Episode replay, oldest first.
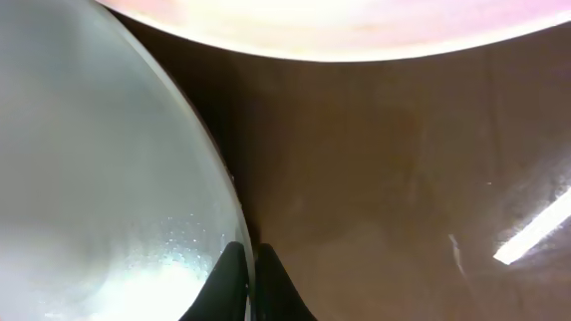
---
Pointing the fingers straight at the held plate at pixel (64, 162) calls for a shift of 6.1 cm to the left and 2.1 cm up.
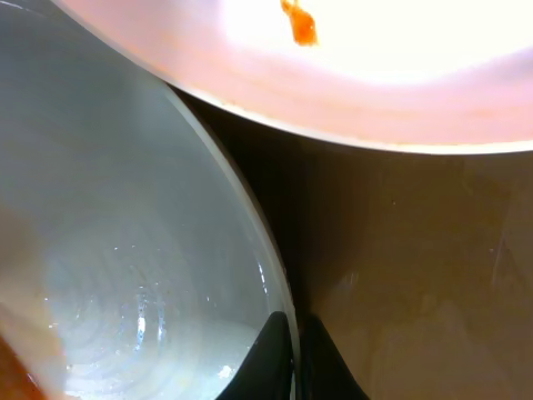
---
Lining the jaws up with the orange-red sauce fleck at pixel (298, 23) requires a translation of 0.1 cm to the right and 7.3 cm up.
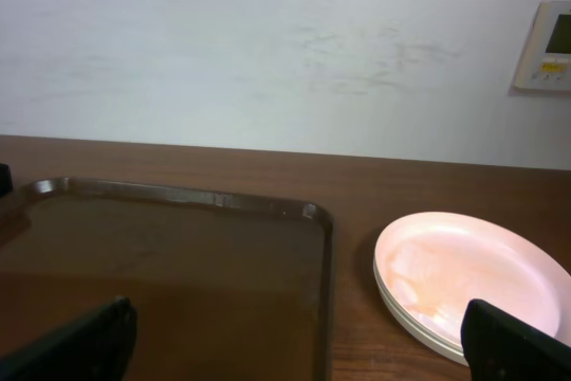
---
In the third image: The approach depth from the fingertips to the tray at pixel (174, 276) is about 19.8 cm.
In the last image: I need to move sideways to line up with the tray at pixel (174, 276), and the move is 12.2 cm to the left.
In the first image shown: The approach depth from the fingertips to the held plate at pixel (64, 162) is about 2.1 cm.
